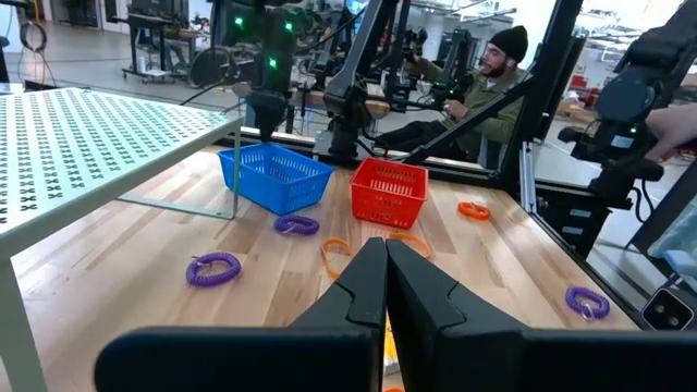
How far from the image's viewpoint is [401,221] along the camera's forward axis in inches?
20.57

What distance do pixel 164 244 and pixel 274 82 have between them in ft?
1.021

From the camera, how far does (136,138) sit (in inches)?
12.06

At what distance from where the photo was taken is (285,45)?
556 mm

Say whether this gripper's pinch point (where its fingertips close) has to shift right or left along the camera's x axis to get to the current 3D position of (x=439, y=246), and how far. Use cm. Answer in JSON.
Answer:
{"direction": "right", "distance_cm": 11.3}

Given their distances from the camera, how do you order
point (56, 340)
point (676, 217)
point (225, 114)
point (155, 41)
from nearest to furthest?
point (56, 340)
point (225, 114)
point (676, 217)
point (155, 41)

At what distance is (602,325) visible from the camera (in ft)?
1.248

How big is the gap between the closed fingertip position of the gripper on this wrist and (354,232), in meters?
0.386

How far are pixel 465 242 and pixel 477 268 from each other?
6.8 centimetres

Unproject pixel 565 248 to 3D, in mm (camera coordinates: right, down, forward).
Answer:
(331, 76, 540)

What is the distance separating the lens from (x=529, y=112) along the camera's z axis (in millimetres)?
716

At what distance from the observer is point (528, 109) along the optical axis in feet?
2.343

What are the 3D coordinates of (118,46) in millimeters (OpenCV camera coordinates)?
(-2604, -1719, 3913)

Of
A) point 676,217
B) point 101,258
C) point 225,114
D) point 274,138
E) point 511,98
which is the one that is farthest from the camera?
point 676,217

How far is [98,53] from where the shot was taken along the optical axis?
3820 mm

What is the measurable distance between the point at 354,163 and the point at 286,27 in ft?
0.988

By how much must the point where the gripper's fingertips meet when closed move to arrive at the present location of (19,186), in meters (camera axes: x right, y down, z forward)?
(-0.201, -0.026, 0.091)

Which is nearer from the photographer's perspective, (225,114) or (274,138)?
(225,114)

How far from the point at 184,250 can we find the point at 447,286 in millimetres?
387

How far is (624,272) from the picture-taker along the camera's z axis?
7.055 ft

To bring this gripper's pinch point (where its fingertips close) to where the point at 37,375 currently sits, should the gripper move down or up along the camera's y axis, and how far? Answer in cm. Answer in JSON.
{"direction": "down", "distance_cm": 7.5}

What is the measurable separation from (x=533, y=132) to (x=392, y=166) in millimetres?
322

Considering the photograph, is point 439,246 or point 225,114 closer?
point 225,114

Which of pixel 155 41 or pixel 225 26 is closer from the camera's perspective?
pixel 225 26

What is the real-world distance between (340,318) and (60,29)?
17.627 feet

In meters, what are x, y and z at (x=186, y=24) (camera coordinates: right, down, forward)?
(-1.691, -1.808, 3.612)

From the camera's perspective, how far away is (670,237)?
7.285 ft
